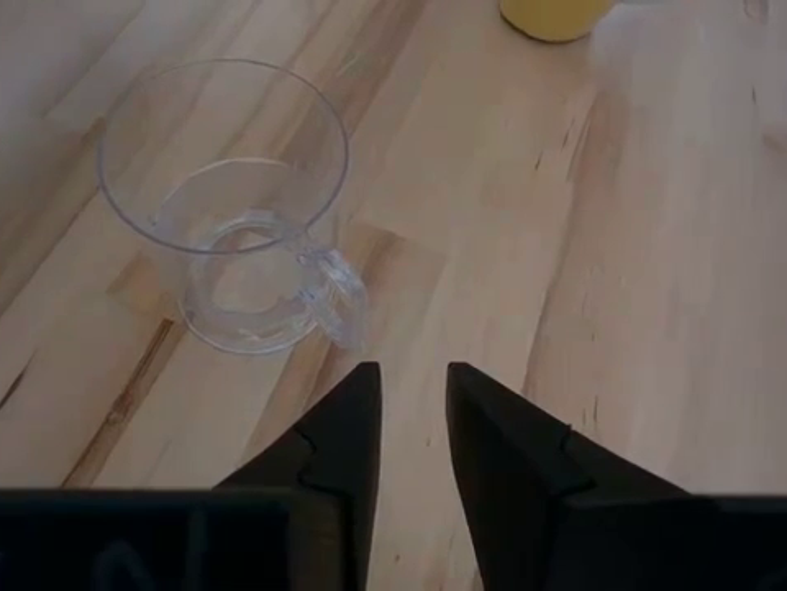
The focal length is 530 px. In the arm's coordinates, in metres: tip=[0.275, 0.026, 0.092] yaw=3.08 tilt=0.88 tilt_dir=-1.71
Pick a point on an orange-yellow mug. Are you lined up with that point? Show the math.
Orange-yellow mug: at (556, 27)
Going straight down, the gripper lands at: (375, 488)
Offset right in the image ≈ 0.101 m
Offset up in the image ≈ 0.246 m
Image right, in the arm's axes = (cos(yaw), sin(yaw)) = (cos(3.08), sin(3.08)) = (-0.998, 0.062)
Image up, in the arm's axes = (-sin(yaw), cos(yaw)) = (-0.062, -0.998)
Move = offset right × image right + offset up × image up = 0.101 × (-0.998, 0.062) + 0.246 × (-0.062, -0.998) = (-0.116, -0.239) m
Target = tip + move = (0.275, 0.026) + (-0.116, -0.239) = (0.159, -0.213) m
Length of the move = √((-0.116)² + (-0.239)²) = 0.266 m
Lined up (within 0.02 m)? 0.266 ≥ 0.02, so no
